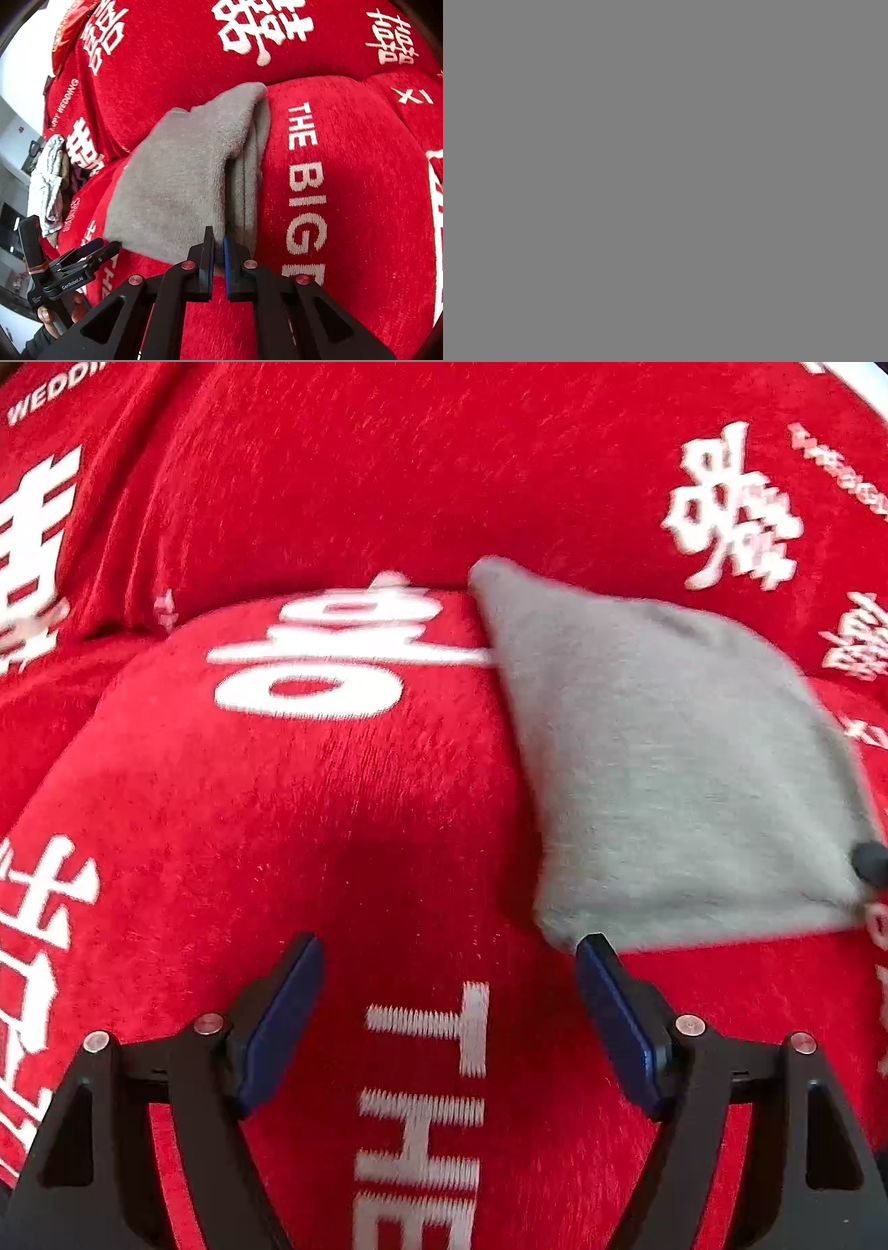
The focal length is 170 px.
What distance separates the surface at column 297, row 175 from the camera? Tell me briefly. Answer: The surface at column 297, row 175 sits about 14.6 cm away.
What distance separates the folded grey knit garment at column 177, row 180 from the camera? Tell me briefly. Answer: The folded grey knit garment at column 177, row 180 sits about 18.3 cm away.
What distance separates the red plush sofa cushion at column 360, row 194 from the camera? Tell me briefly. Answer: The red plush sofa cushion at column 360, row 194 sits about 10.3 cm away.
